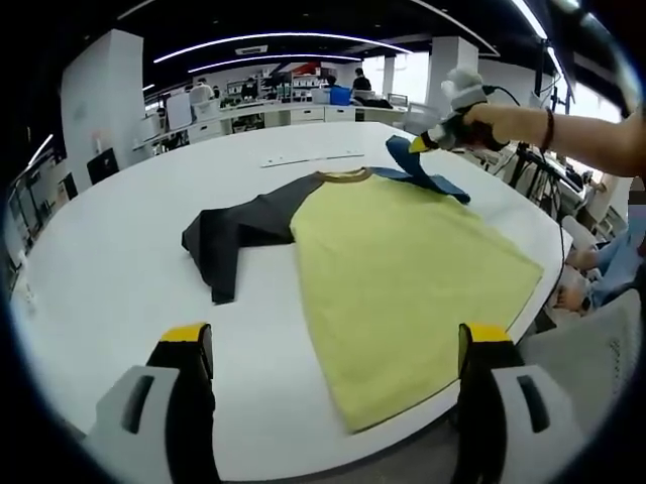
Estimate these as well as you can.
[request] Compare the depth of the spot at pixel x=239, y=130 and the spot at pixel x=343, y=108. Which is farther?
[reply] The spot at pixel x=239, y=130.
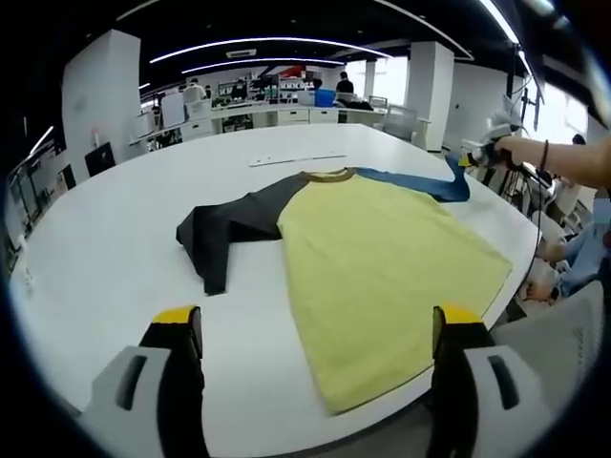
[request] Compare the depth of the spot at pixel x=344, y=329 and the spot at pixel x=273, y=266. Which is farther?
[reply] The spot at pixel x=273, y=266.
